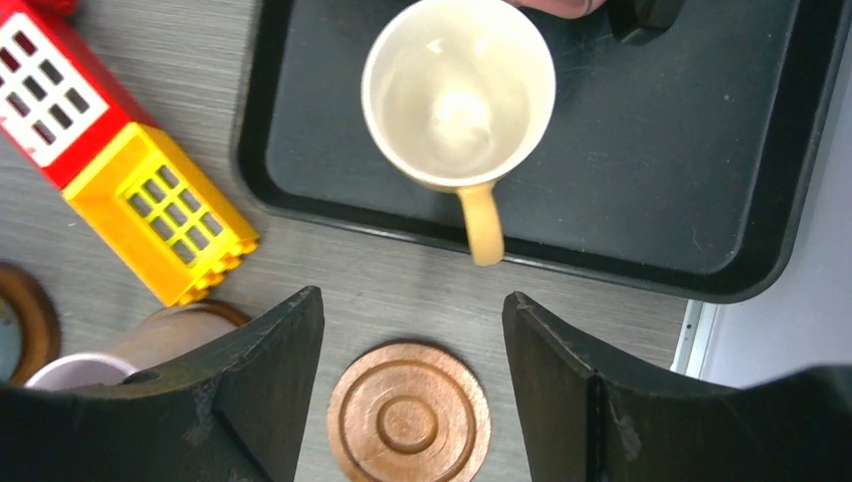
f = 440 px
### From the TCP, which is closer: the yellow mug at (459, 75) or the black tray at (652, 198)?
The yellow mug.

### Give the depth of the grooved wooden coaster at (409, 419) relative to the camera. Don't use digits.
Twenty-nine centimetres.

